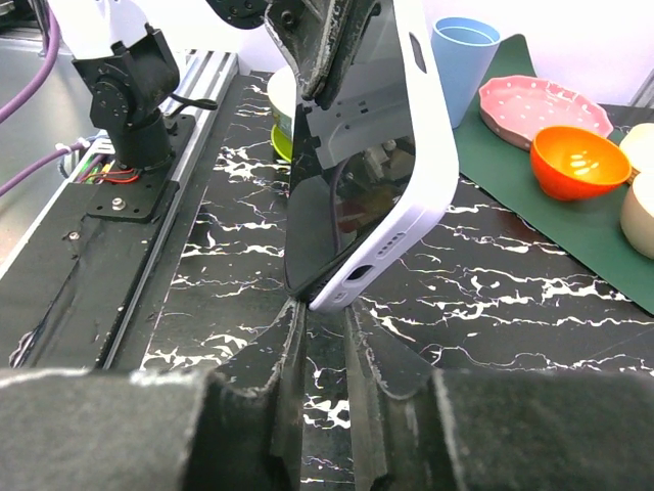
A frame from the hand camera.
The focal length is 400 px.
real distance the spot at pixel (559, 288) to the spot at pixel (224, 261): 348 mm
deeper object, the spot at pixel (434, 407) vs the spot at pixel (312, 106): the spot at pixel (312, 106)
the spot at pixel (208, 144) distance from viewpoint: 529 mm
the spot at pixel (434, 407) ↔ the spot at pixel (312, 106) distance: 143 mm
shallower of the spot at pixel (433, 88) and the spot at pixel (559, 288): the spot at pixel (433, 88)
camera-to-spot at pixel (224, 261) distance: 408 mm
